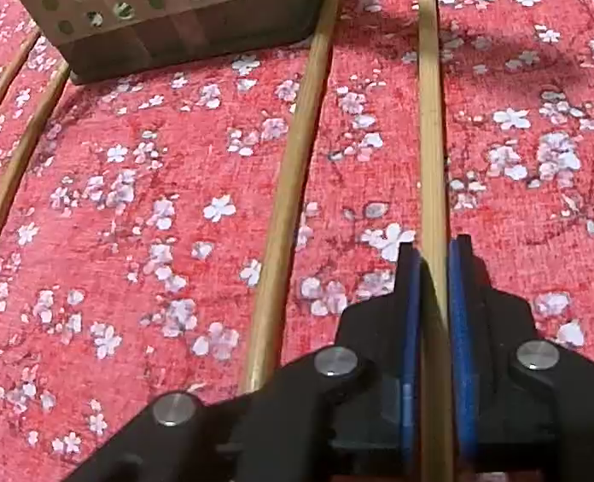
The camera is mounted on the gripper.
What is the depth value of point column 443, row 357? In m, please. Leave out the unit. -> 0.117
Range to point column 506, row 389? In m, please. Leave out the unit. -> 0.073
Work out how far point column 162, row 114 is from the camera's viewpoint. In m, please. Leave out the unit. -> 0.199
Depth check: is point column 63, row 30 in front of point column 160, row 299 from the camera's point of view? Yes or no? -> no
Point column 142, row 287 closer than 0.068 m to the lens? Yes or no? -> no
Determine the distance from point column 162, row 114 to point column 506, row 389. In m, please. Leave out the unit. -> 0.167
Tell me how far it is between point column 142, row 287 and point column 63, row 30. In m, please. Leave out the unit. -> 0.130
